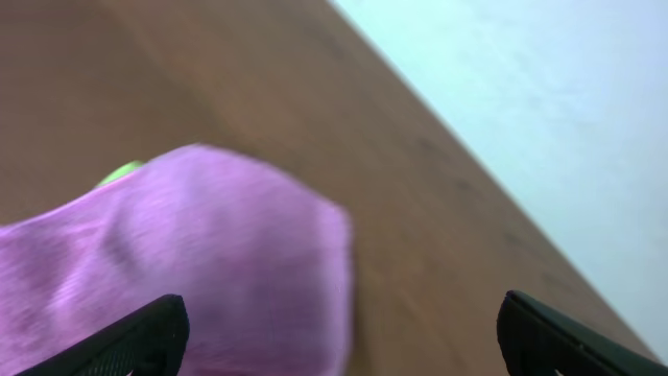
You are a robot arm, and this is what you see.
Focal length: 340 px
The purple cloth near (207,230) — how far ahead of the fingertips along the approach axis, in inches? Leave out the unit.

3.4

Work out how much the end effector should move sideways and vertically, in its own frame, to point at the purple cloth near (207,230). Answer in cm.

left: 7.1; down: 3.0

